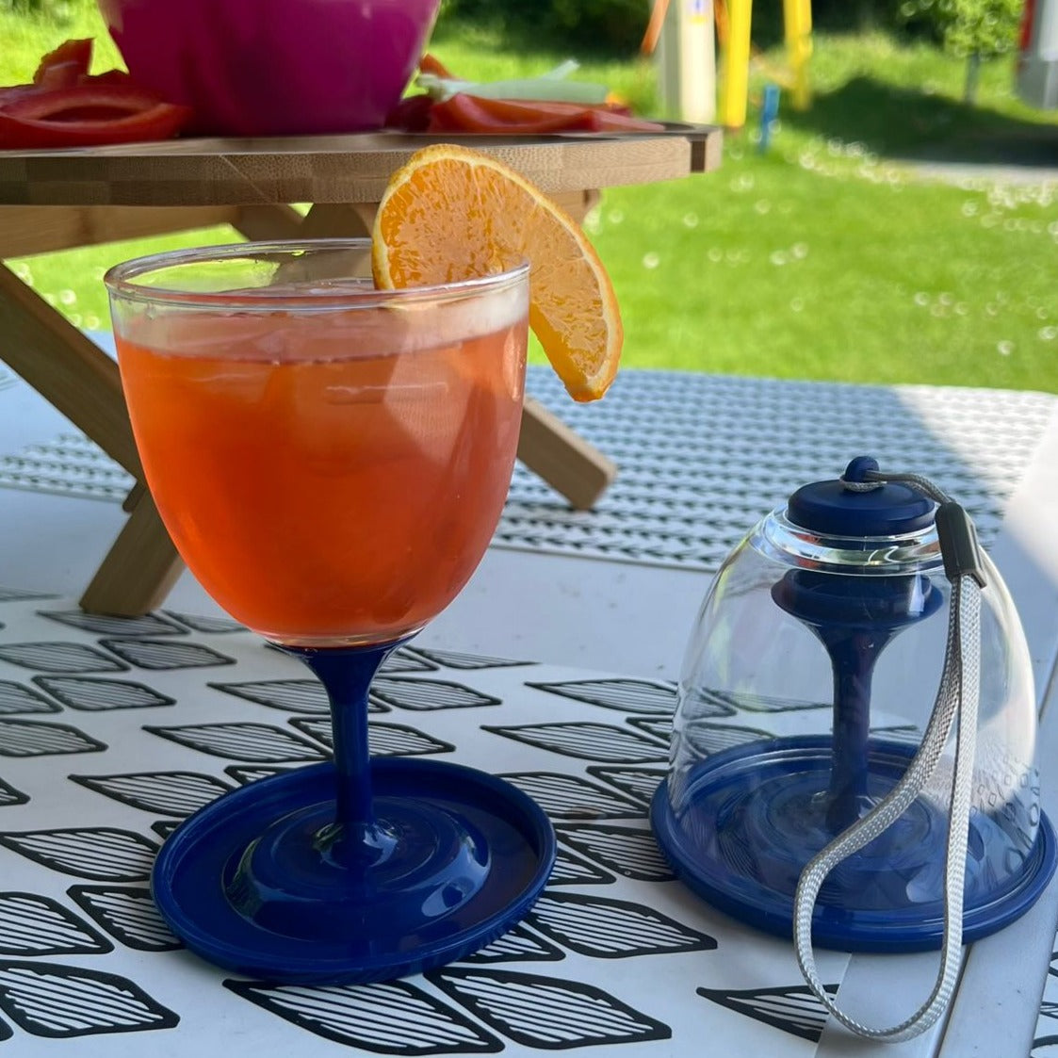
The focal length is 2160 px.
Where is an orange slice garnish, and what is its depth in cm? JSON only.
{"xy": [498, 237], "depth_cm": 44.1}
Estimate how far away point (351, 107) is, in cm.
64.1
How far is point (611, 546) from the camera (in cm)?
72.3
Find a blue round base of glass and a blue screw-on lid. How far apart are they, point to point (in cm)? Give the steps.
Blue round base of glass: at (358, 910), depth ≈ 45.0 cm
Blue screw-on lid: at (859, 506), depth ≈ 45.5 cm
Difference in the image plane ≈ 13.5 cm
Depth difference = 45.5 − 45.0 = 0.5 cm
Distance = √(difference in the image plane² + depth difference²) = √(13.5² + 0.5²) = 13.5 cm
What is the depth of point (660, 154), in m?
0.603
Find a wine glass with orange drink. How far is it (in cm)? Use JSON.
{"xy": [353, 539], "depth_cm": 42.2}
